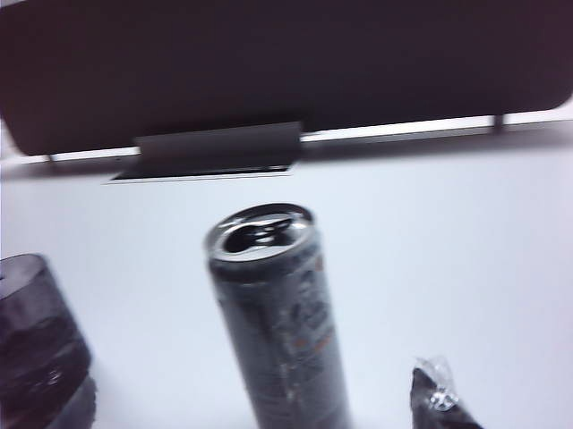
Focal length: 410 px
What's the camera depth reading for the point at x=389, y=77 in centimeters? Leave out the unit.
63.0
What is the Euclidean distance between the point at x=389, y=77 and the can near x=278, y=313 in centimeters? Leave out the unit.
53.9
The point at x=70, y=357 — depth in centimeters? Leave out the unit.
32.5
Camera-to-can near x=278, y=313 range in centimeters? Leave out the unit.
18.2
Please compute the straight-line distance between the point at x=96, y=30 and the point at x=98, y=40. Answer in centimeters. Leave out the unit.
1.7
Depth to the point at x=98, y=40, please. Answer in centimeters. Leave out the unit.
76.4
